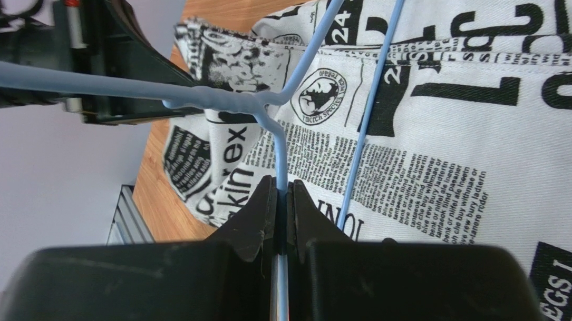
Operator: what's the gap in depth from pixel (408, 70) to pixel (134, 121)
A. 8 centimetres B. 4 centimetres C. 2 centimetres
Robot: A
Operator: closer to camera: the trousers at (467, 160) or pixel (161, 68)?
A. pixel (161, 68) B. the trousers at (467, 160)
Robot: B
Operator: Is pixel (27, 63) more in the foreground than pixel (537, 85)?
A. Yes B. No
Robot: B
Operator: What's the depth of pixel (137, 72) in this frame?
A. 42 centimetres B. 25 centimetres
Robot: B
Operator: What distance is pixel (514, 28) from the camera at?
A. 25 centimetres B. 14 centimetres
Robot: B
